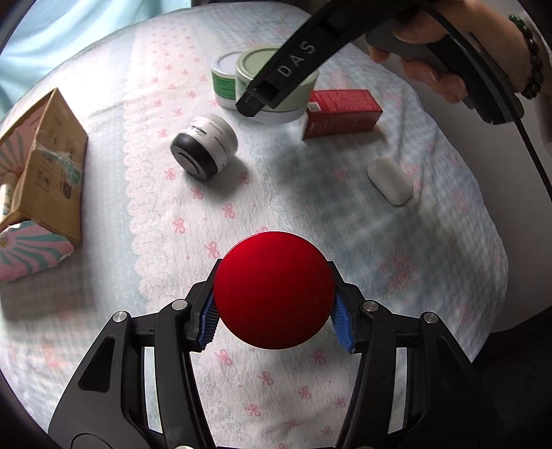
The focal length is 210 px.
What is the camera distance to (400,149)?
0.249m

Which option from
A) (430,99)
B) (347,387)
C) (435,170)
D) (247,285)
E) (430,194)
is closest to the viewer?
(247,285)

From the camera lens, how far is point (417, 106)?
0.307 m

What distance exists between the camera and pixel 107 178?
0.190 m

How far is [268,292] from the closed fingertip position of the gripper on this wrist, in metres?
0.047

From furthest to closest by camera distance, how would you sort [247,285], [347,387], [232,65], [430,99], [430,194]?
[430,99] → [430,194] → [232,65] → [347,387] → [247,285]

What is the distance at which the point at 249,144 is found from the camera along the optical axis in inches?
8.96

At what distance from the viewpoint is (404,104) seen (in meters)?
0.297

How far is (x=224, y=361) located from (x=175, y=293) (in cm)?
7.4

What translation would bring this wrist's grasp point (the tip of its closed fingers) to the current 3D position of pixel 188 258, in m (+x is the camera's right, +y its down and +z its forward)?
(-0.078, 0.007, 0.045)

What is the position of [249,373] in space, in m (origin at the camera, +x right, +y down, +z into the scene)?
(-0.023, 0.138, 0.140)

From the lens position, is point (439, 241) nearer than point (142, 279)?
No

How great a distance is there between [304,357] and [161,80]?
402 mm

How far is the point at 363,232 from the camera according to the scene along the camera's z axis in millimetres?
201

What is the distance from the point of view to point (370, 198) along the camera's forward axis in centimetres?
21.7

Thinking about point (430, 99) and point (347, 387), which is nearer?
point (347, 387)

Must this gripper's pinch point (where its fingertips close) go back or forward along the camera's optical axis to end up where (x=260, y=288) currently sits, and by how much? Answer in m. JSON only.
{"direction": "back", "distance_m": 0.047}

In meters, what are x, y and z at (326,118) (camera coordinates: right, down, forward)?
(0.055, -0.102, 0.213)

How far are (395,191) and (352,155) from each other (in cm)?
6.6

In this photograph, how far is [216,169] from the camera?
0.625 ft

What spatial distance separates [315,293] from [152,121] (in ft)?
0.892

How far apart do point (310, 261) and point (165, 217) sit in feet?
0.517

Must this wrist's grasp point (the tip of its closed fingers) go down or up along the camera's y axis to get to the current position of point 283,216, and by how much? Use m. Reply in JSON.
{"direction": "up", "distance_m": 0.030}

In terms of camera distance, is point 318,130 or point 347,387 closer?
point 347,387

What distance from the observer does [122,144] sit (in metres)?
0.207

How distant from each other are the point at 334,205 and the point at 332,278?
0.437ft

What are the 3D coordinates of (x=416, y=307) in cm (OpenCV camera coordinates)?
(15.0, 10.3, 17.4)
